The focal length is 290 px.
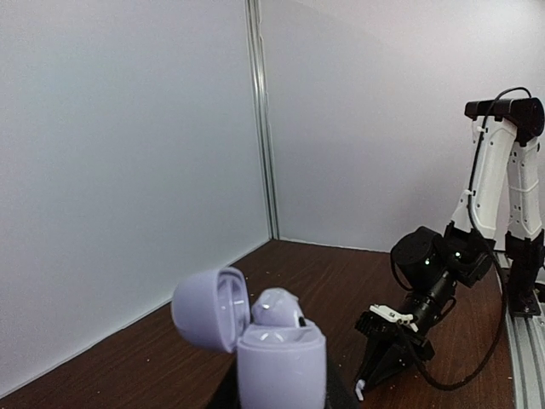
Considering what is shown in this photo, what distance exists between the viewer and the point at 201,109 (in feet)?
2.386

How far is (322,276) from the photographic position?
695 mm

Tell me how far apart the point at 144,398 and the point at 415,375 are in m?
0.410

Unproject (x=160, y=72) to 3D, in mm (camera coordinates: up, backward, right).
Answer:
(344, -600, -290)

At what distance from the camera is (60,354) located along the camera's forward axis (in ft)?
1.347

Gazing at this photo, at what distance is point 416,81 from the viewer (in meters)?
0.665

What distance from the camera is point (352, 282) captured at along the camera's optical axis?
25.48 inches

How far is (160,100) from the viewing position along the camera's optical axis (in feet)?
2.011

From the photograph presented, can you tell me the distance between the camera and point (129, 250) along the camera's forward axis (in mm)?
571

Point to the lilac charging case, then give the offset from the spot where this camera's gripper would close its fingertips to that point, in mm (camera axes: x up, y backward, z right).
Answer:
(277, 358), offset (24, 41, -2)

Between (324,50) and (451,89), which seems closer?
(451,89)

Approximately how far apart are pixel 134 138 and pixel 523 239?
32.46 inches

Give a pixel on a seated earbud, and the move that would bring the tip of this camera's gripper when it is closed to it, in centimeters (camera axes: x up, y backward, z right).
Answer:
(277, 305), offset (2.7, 1.4, -0.2)

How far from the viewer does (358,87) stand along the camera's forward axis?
75.7 centimetres

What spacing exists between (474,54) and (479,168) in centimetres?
47.0

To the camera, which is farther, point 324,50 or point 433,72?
point 324,50

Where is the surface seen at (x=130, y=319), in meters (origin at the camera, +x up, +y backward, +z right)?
(-0.238, -0.556, -0.335)

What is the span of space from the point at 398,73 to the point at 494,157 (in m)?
0.474

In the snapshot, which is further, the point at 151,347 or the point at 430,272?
the point at 151,347
